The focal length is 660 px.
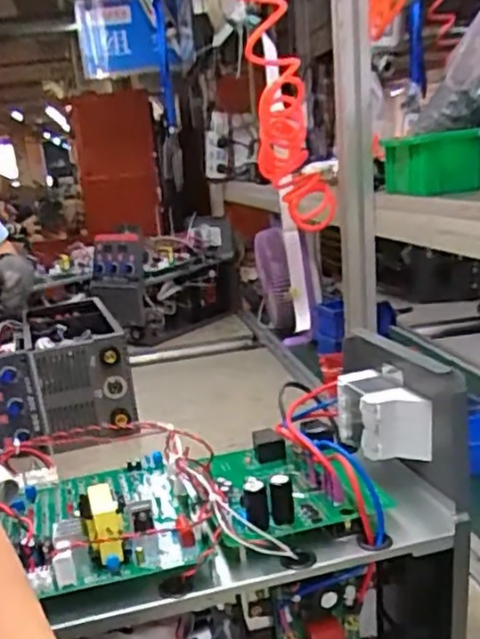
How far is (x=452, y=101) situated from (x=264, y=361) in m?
0.829

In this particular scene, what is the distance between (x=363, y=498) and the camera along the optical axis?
1.706 feet

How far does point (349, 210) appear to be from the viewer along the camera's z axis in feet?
3.866

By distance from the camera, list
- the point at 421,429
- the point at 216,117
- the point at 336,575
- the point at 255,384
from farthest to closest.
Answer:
1. the point at 216,117
2. the point at 255,384
3. the point at 421,429
4. the point at 336,575

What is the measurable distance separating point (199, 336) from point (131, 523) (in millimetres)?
1485

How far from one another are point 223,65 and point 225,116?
463 millimetres

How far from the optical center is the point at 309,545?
0.502 meters

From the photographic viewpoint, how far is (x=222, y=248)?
206.0 cm

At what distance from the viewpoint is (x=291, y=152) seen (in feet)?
3.649

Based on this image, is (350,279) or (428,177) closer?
(428,177)

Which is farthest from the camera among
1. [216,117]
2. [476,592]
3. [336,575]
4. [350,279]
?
[216,117]

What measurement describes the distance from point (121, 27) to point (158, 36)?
0.350ft

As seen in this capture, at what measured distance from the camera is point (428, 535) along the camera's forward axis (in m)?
0.503

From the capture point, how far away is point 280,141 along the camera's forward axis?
1.122 meters

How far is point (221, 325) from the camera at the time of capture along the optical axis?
198.2 centimetres

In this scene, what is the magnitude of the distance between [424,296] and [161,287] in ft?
2.855

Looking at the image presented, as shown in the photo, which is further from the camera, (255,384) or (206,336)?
(206,336)

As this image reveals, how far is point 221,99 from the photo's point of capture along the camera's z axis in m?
2.236

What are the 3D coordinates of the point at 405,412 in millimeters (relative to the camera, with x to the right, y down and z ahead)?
(135, 78, 551)

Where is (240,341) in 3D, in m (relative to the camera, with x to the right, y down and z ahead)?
(0.001, 0.065, 1.883)

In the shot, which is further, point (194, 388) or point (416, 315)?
point (416, 315)

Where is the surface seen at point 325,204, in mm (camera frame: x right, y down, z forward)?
(145, -195, 1201)

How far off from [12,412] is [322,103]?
1.615 metres
